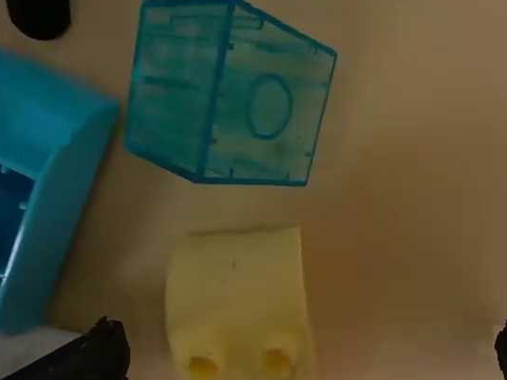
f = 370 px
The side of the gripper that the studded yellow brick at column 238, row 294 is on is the left.
